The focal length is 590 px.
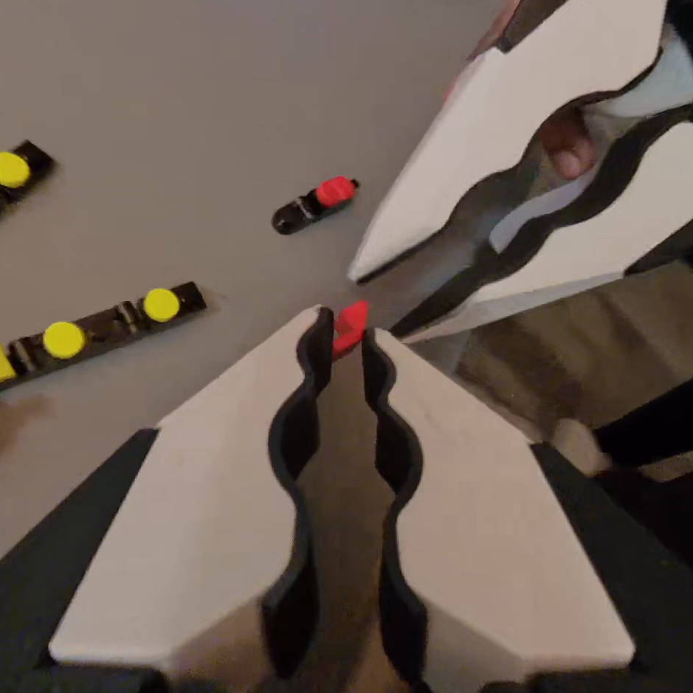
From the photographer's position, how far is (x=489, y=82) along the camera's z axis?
0.14m

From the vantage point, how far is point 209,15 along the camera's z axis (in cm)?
21.1

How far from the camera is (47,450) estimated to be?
5.25 inches

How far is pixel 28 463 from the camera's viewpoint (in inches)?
5.14

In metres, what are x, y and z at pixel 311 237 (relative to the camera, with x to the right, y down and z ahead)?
(-0.011, -0.035, 0.200)

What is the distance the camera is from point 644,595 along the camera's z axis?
0.07 metres

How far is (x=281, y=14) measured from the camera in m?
0.23

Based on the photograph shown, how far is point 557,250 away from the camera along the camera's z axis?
6.16 inches

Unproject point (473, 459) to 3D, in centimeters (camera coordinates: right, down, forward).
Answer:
(2.0, 1.8, 8.9)

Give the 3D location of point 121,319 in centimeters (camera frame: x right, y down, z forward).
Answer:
(-5.4, -0.6, 14.5)

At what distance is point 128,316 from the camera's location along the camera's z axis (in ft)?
0.47

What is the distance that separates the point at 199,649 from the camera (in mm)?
63
